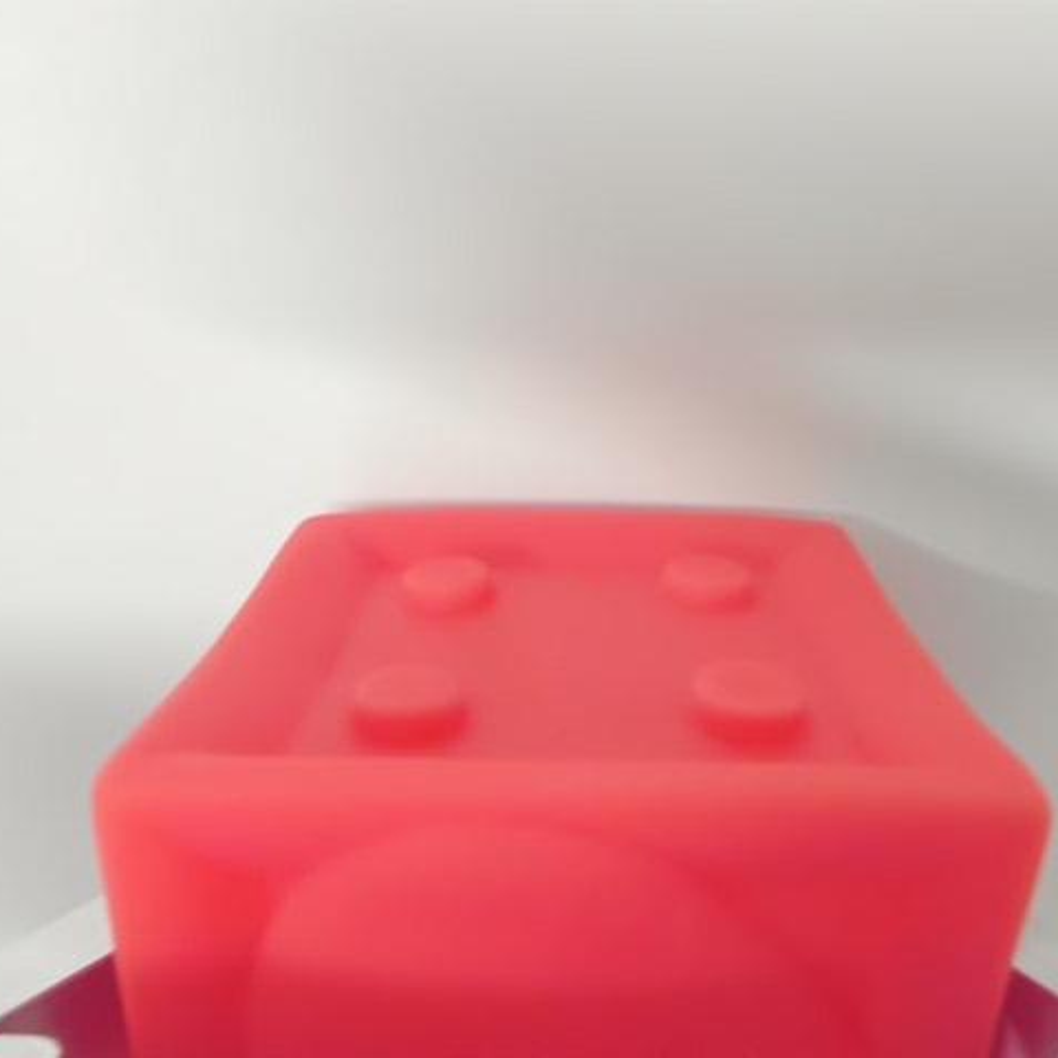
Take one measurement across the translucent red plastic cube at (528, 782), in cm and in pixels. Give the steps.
Physical size ≈ 5.7 cm
Endpoints: (100, 782), (1032, 782)
Size in pixels = 1032 - 100 = 932 px
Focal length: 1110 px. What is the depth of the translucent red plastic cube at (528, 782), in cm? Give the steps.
Depth = focal length × physical size / size in pixels = 1110 × 5.7 / 932 = 6.8 cm
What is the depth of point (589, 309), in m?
0.11
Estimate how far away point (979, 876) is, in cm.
7.1
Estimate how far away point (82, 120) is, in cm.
10.6
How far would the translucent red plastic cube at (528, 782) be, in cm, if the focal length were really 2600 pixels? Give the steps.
Depth = focal length × physical size / size in pixels = 2600 × 5.7 / 932 = 15.9 cm
